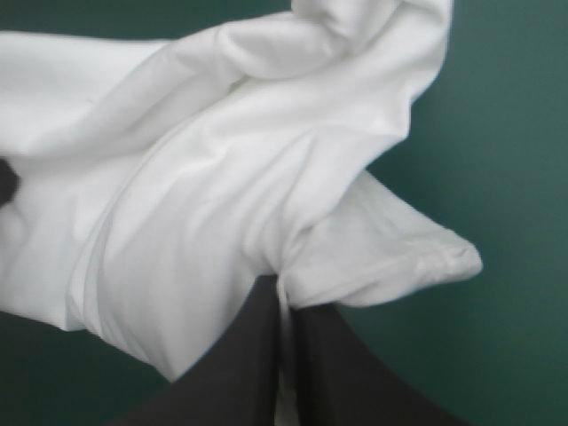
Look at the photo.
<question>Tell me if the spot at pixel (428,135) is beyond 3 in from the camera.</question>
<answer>Yep.</answer>
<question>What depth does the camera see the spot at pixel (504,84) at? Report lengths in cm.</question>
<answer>18.0 cm.</answer>
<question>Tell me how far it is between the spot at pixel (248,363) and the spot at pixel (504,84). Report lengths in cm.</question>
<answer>15.9 cm.</answer>
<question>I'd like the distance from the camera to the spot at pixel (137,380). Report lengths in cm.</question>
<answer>24.6 cm.</answer>
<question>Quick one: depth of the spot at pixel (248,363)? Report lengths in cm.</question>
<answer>7.7 cm.</answer>
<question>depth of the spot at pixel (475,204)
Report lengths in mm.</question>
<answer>189 mm.</answer>
